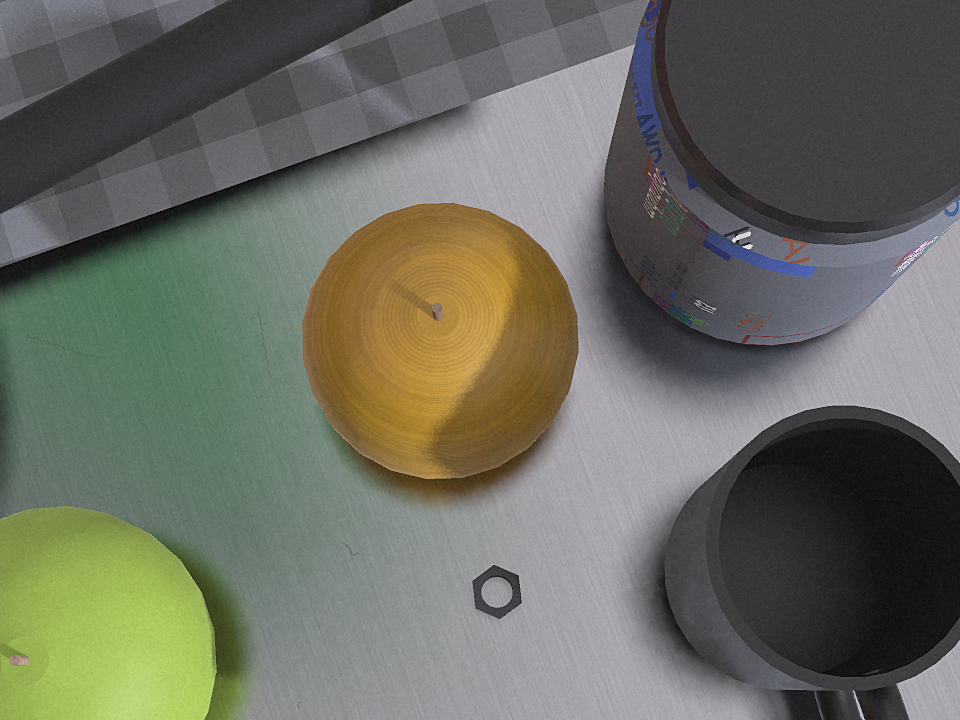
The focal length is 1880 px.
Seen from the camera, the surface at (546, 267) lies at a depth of 48.6 centimeters.
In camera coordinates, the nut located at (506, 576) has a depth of 51.7 centimeters.
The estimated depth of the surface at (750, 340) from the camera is 52.3 centimeters.
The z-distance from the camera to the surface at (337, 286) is 47.9 centimeters.
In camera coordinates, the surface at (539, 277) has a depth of 48.0 centimeters.
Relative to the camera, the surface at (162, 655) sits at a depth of 45.9 centimeters.
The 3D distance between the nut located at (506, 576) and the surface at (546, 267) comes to 8.9 centimeters.
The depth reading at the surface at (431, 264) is 47.1 centimeters.
